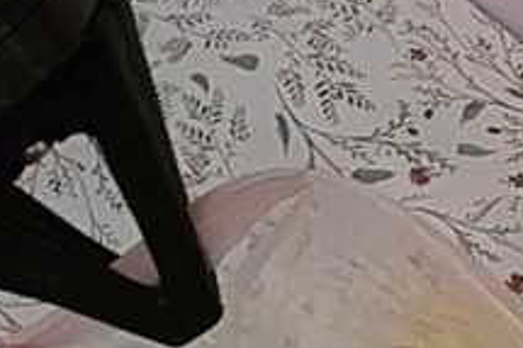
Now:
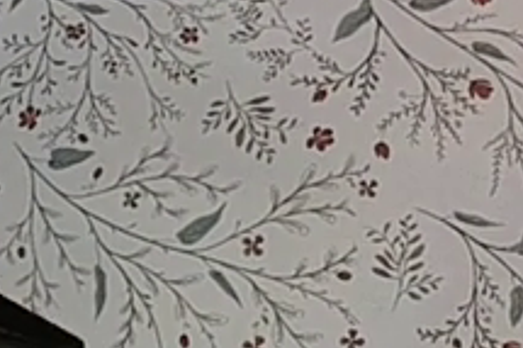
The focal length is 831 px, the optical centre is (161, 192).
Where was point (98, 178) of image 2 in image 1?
hidden
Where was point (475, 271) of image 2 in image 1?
out of view
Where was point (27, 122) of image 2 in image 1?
out of view
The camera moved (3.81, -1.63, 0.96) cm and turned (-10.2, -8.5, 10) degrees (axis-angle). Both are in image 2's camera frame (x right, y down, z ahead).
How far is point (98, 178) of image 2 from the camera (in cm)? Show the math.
Same point in image 1: hidden, so can't triangulate
Depth by eye ≈ 53.9 cm
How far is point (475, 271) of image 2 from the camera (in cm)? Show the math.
Same point in image 1: out of view, so can't triangulate
Depth by eye ≈ 43.6 cm
